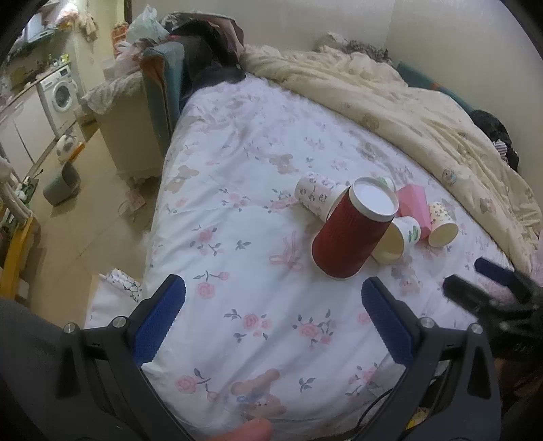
[request] How far back from the lens is pixel (257, 286)? (in inches) Digits only.
[reply] 9.7
[request] Of the two, pixel (185, 121) and pixel (298, 298), which one is farther back?
[reply] pixel (185, 121)
[request] Hey, which is nearer the camera, pixel (211, 390) or pixel (258, 352)?
[reply] pixel (211, 390)
[request] How far back from the lens is pixel (321, 342)? (in inches) Digits only.
[reply] 8.2
[request] What's the depth to pixel (191, 331)? (in inches) Digits only.
[reply] 7.3
